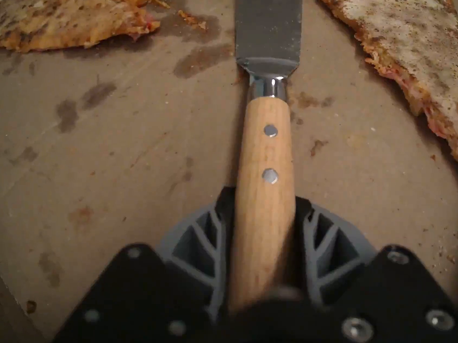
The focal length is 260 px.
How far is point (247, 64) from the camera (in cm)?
15.0
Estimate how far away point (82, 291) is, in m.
0.089
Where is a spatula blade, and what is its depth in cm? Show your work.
Pixel: (268, 15)
Edge pixels: (235, 9), (301, 13)
Span in pixels = sqrt((301 - 235)^2 + (13 - 9)^2) = 66 px
Physical span ≈ 4.2 cm
Depth = focal length * physical span / span in pixels = 260 * 4.2 / 66 = 16.5 cm
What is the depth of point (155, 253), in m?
0.077
